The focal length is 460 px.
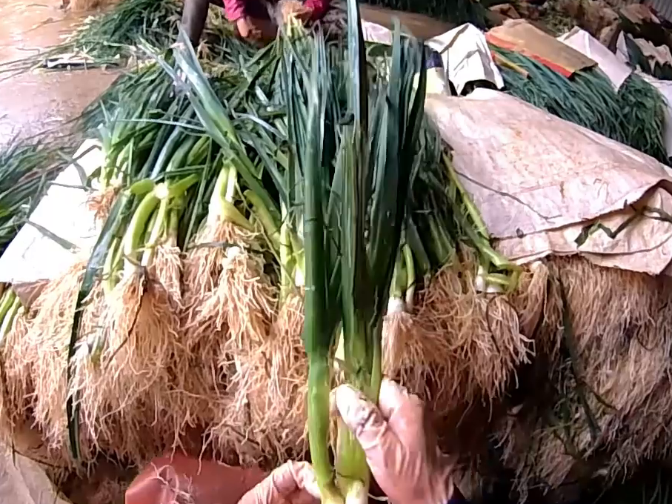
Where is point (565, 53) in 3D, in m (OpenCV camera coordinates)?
(0.948, -0.823, 1.582)

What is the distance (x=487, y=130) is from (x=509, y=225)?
0.759 ft

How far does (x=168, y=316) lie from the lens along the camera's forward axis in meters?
0.438

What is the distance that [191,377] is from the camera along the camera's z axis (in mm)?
464

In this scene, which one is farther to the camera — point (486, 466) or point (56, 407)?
point (486, 466)

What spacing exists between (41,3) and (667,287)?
3.584m

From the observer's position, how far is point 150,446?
0.588 meters

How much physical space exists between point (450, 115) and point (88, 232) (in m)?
0.600

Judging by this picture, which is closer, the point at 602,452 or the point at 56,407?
the point at 56,407

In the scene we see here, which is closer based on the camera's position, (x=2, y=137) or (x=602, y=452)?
(x=602, y=452)

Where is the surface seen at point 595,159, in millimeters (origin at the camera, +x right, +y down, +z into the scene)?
(362, -129, 553)

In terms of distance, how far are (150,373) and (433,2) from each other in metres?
3.843

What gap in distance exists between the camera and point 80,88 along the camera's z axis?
163.2 cm

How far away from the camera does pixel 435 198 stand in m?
0.495

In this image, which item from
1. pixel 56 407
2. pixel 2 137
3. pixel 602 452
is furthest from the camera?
pixel 2 137

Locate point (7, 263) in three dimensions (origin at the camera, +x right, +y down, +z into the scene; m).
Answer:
(-0.513, 0.017, 0.576)

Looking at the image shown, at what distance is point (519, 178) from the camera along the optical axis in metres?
0.568

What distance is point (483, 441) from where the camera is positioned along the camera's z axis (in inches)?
21.43

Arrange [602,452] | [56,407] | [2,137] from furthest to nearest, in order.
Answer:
[2,137]
[602,452]
[56,407]

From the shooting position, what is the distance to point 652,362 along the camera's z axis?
0.506 m

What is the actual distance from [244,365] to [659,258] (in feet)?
1.632

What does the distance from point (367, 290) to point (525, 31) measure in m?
1.882

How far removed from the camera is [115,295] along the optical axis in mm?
429
